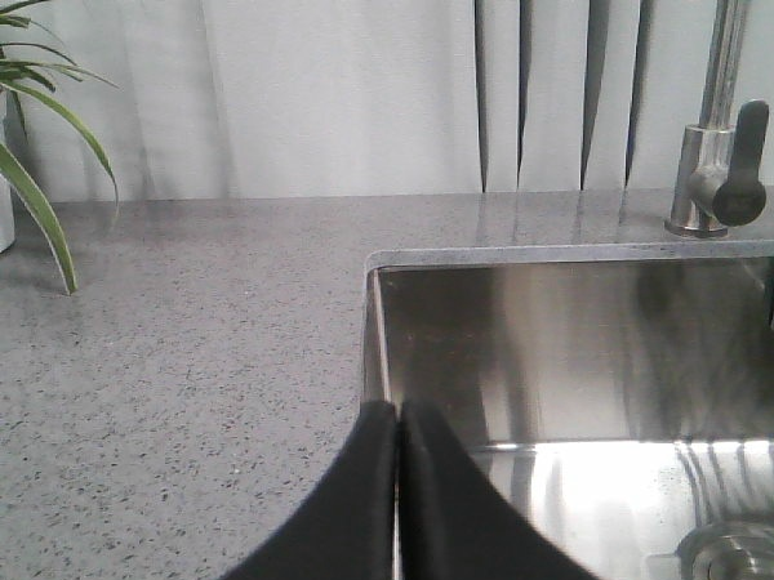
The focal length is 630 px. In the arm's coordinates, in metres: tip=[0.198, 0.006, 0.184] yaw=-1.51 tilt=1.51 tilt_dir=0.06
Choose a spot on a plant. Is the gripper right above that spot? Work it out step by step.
Plant: pixel (38, 192)
Where the gripper would land: below the picture
Offset right in the picture ≈ -0.248 m
Offset up in the picture ≈ 0.348 m
Picture right, in the arm's axes = (cos(yaw), sin(yaw)) = (cos(-1.51), sin(-1.51)) = (0.061, -0.998)
Picture up, in the arm's axes = (-sin(yaw), cos(yaw)) = (0.998, 0.061)
Move = offset right × picture right + offset up × picture up = -0.248 × (0.061, -0.998) + 0.348 × (0.998, 0.061) = (0.332, 0.269) m
New position = tip + move = (0.198, 0.006) + (0.332, 0.269) = (0.530, 0.275) m
Distance to move = √(0.332² + 0.269²) = 0.427 m
Lined up (within 0.02 m)? 0.427 ≥ 0.02, so no
